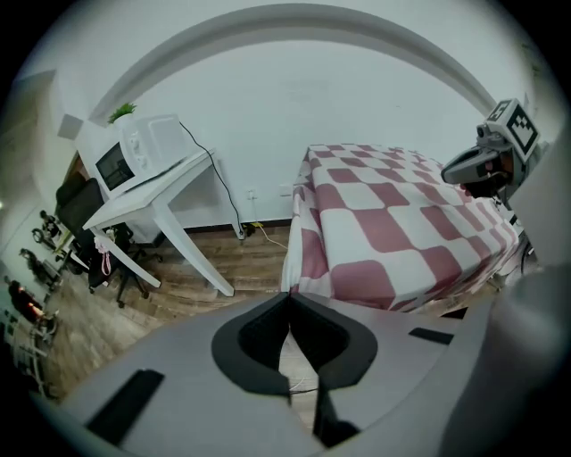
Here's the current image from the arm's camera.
> Quick one: depth of the surface at (224,225)? Reply in plain English.
That's 117.9 cm.
> Can you tell me whether the surface at (376,226) or the surface at (228,186) is closer to the camera? Reply in plain English.
The surface at (376,226) is the nearer one.
> Camera-to-surface at (335,228) range? Reply in plain English.
About 17.9 cm.
> Is the camera more than 30 cm away from the surface at (370,204)?
No.
